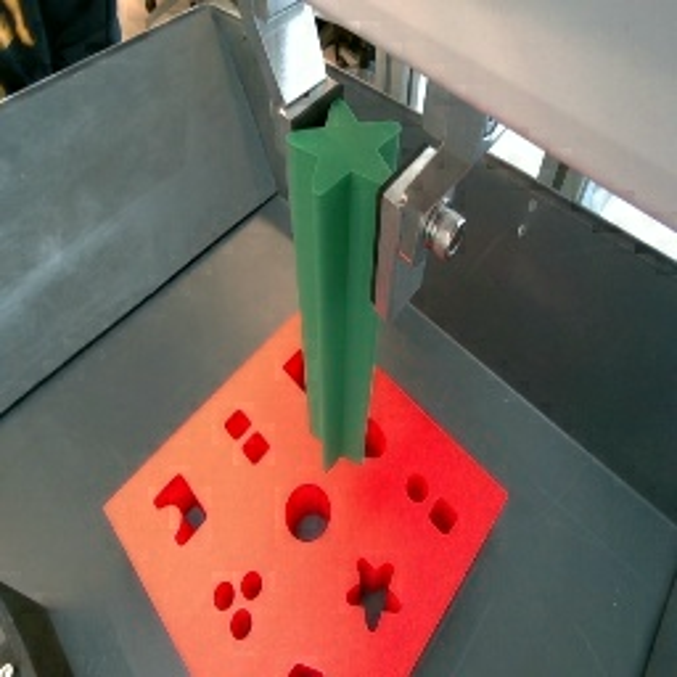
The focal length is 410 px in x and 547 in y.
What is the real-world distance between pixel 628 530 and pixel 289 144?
15.53 inches

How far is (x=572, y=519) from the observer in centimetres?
36.4

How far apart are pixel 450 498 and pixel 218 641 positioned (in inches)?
7.40

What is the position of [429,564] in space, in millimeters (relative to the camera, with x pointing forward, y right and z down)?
(302, 73, 125)

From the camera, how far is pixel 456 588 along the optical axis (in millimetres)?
294

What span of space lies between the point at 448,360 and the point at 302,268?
1.078 ft

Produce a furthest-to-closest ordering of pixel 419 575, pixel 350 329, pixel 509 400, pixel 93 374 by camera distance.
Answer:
pixel 93 374, pixel 509 400, pixel 419 575, pixel 350 329

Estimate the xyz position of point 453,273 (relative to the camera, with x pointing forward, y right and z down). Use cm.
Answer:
(43.7, 13.0, -5.1)

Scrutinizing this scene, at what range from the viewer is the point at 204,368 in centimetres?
45.3

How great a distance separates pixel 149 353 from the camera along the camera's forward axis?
46.6cm

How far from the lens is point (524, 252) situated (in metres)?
0.367

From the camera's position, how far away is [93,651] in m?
0.325

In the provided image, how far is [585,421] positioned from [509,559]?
0.125 m

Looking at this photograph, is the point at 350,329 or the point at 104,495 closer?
the point at 350,329

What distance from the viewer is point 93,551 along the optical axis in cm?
36.2

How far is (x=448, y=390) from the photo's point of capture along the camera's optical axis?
0.431 meters

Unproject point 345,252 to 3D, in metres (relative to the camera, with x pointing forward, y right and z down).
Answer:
(0.142, 0.005, -0.022)

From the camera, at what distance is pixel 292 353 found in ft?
1.297

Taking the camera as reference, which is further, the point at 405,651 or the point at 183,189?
the point at 183,189

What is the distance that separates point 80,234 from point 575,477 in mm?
554

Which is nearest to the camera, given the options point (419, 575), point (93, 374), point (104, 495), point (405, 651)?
point (405, 651)

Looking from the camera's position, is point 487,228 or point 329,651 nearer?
point 329,651

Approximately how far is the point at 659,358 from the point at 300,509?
0.974ft
